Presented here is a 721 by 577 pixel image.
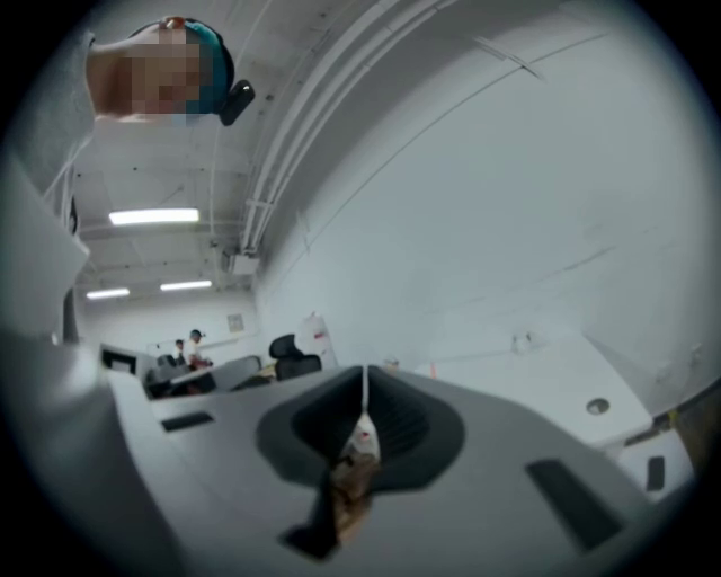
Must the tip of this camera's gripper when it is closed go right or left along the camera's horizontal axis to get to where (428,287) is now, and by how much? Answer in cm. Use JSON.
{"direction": "right", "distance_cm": 40.3}

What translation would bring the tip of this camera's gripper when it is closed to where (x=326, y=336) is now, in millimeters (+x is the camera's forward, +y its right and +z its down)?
(1758, -410, 533)

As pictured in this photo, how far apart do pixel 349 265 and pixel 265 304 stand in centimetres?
358.6

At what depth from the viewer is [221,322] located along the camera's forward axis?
4.339 m

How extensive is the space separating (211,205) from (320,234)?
162.2cm

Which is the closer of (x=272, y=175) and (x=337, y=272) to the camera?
(x=337, y=272)

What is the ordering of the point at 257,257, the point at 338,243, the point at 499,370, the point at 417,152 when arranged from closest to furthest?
the point at 499,370
the point at 417,152
the point at 338,243
the point at 257,257

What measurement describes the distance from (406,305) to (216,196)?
344.4 cm

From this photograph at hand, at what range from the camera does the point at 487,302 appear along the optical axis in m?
0.748

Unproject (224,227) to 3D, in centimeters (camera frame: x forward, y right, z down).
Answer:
(284.4, -284.9, -119.5)

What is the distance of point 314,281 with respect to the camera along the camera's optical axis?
197.1 centimetres

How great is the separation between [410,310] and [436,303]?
190mm

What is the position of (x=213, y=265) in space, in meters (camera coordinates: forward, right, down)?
(3.557, -3.865, -0.506)

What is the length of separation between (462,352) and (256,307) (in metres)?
6.000

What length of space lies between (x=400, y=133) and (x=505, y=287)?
4.005 feet

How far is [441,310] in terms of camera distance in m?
0.937

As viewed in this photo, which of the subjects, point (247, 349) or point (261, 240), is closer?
point (261, 240)

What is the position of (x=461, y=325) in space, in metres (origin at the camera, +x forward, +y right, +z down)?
(0.852, 0.545, 0.223)

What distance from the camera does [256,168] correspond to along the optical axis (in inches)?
77.39

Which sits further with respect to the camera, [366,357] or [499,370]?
[366,357]

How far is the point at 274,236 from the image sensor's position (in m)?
3.031

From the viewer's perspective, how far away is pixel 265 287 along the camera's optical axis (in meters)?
3.885

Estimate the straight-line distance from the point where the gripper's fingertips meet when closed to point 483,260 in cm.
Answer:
90.6

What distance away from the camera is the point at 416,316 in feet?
3.475

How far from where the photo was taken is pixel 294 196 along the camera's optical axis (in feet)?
7.413

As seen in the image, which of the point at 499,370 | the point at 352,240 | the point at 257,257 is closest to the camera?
the point at 499,370

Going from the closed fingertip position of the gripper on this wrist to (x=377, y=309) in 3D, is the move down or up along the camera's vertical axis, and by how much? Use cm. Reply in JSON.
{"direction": "down", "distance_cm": 13.5}
